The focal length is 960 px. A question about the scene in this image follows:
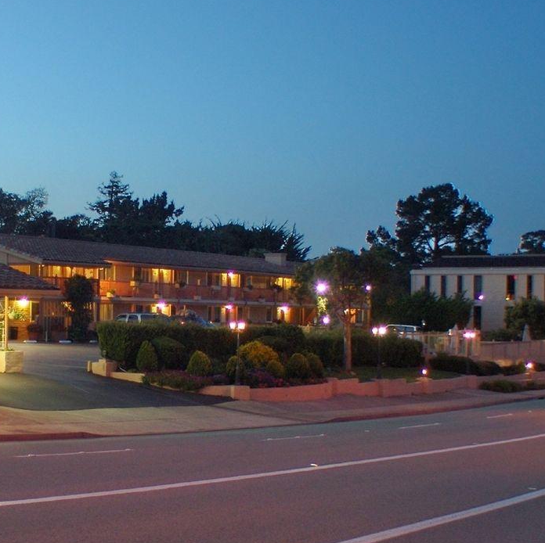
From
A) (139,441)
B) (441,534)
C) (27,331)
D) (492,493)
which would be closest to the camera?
(441,534)

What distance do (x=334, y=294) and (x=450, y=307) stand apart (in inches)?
1508

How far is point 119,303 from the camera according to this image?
210ft

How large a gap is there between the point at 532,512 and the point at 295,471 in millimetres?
4117

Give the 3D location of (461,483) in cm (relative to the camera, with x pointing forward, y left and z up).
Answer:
(1389, -273, -307)

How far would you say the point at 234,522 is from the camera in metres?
10.3

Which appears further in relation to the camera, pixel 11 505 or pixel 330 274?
pixel 330 274

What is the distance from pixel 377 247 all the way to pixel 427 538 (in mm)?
29338

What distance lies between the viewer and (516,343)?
53417 millimetres

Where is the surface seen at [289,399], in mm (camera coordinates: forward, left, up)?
(31480, -553, -4215)

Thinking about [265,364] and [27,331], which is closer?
[265,364]

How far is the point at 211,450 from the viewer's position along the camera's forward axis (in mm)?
17850

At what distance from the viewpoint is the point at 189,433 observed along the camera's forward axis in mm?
22276

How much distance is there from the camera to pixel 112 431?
70.5ft

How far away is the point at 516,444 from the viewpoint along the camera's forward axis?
20.3 meters

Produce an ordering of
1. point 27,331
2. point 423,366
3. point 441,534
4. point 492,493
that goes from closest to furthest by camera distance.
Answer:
point 441,534
point 492,493
point 423,366
point 27,331

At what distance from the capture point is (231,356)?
36.1 metres

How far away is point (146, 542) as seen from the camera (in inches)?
358

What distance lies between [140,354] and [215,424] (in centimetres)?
890

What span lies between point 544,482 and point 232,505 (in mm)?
5449

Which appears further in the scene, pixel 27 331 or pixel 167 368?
pixel 27 331

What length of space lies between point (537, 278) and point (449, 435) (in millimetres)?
57980

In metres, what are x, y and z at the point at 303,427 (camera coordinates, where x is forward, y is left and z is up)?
(25.55, -0.83, -4.17)
